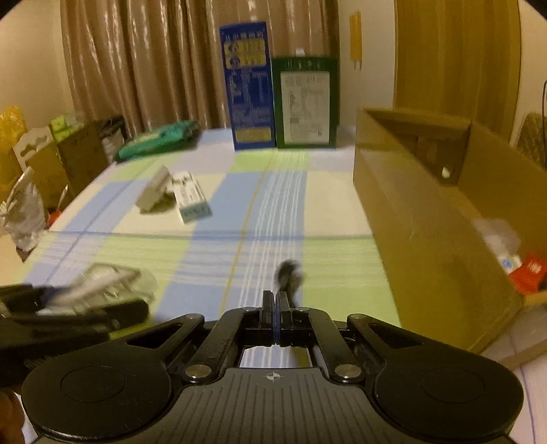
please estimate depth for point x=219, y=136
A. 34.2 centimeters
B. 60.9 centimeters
B
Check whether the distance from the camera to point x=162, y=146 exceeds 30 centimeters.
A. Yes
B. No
A
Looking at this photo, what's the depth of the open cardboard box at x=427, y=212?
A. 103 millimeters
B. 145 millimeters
B
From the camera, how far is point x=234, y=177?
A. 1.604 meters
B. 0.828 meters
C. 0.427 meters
C
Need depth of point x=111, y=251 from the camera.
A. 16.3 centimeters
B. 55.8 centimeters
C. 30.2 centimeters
C
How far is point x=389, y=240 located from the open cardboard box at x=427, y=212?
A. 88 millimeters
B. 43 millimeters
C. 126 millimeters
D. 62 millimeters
A
